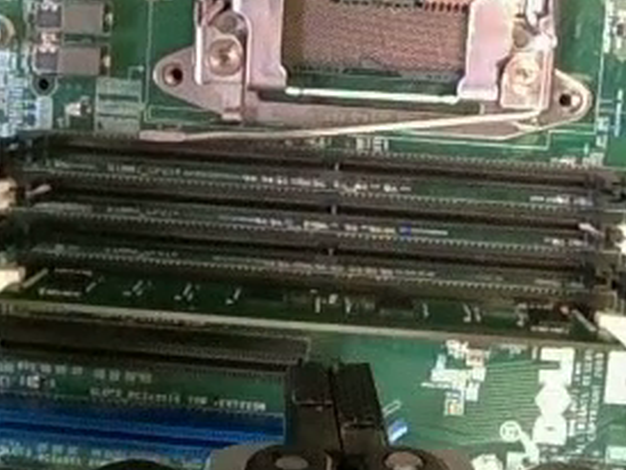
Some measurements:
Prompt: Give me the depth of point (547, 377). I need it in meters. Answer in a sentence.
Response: It's 0.227 m away.

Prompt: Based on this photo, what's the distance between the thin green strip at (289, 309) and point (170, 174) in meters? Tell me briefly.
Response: Roughly 0.043 m in a straight line.

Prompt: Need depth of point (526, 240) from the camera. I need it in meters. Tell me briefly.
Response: Roughly 0.216 m from the viewpoint.

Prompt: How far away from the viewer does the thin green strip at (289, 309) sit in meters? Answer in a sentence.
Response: That's 0.212 m.

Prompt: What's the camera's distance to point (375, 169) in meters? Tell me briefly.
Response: Close to 0.213 m.

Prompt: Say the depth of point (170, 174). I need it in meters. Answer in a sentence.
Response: It's 0.216 m away.

